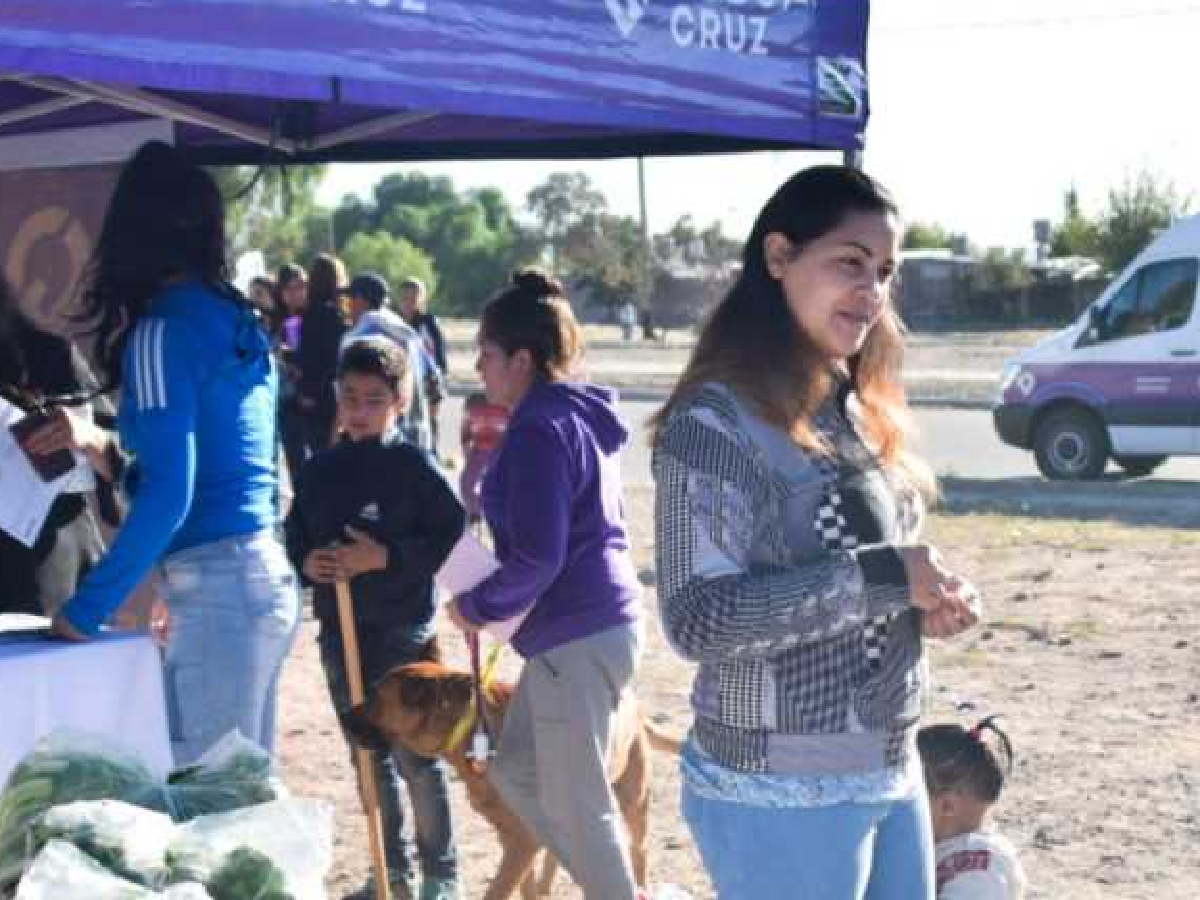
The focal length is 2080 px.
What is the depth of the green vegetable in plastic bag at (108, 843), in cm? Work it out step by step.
Edges: (36, 824), (168, 866)
Real size ≈ 12.4 cm
Apparent size = √((168 - 36)² + (866 - 824)²) = 139 px
Distance = focal length × real size / apparent size = 2080 × 12.4 / 139 = 185.6 cm
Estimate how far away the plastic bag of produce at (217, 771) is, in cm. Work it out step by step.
Edges: (166, 789), (274, 760)
Real size ≈ 12.0 cm
Apparent size = √((274 - 166)² + (789 - 760)²) = 112 px
Distance = focal length × real size / apparent size = 2080 × 12.0 / 112 = 222.9 cm
